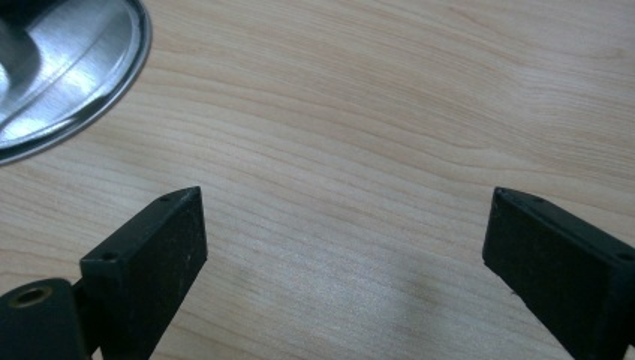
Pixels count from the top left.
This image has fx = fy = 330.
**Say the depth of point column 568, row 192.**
Roughly 14.2 cm from the viewpoint.

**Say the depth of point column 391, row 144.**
Roughly 15.2 cm from the viewpoint.

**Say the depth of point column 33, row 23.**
Roughly 17.9 cm from the viewpoint.

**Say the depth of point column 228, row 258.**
Roughly 12.7 cm from the viewpoint.

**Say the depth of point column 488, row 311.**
Roughly 12.0 cm from the viewpoint.

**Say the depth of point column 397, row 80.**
Roughly 17.1 cm from the viewpoint.

